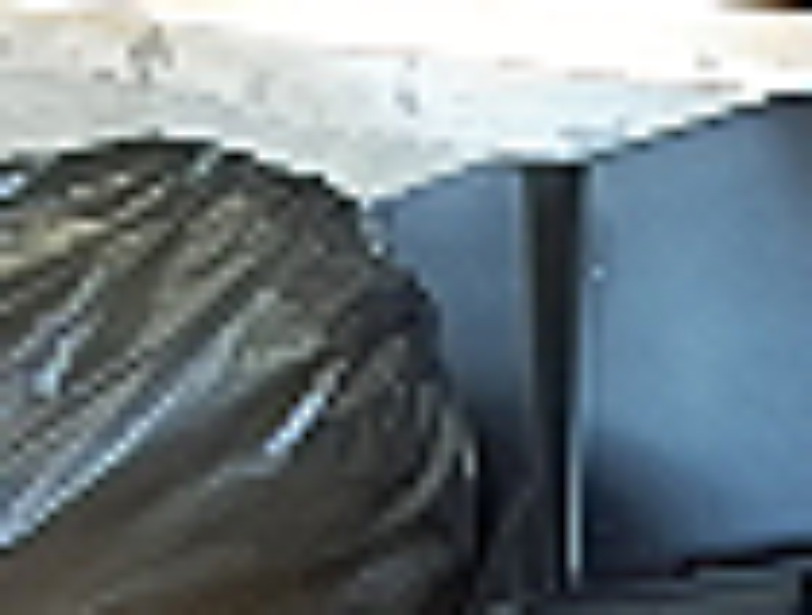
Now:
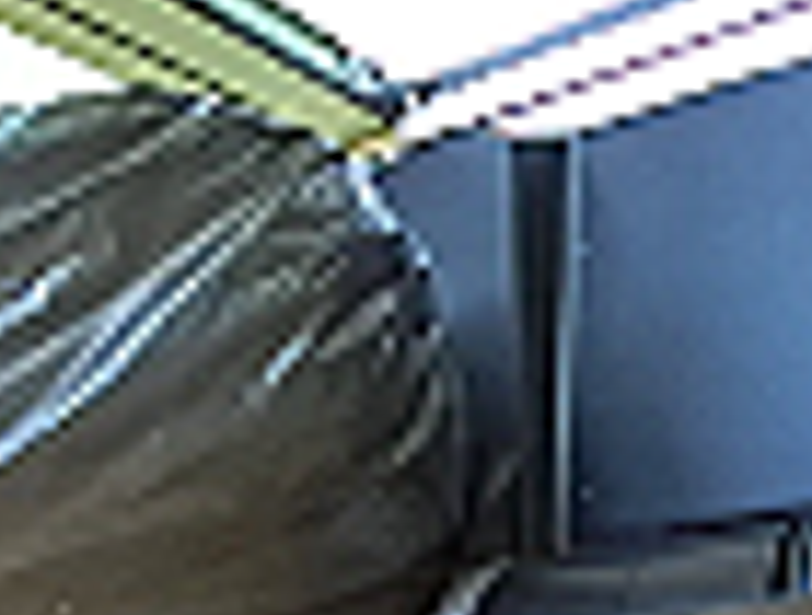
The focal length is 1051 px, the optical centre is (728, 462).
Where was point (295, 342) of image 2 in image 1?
[309, 399]
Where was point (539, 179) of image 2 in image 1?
[552, 203]
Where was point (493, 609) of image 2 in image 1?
out of view
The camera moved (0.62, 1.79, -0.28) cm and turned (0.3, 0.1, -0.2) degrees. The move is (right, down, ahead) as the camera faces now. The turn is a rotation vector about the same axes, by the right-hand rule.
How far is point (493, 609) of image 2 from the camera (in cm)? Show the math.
Same point in image 1: out of view, so can't triangulate
Depth ≈ 38.9 cm
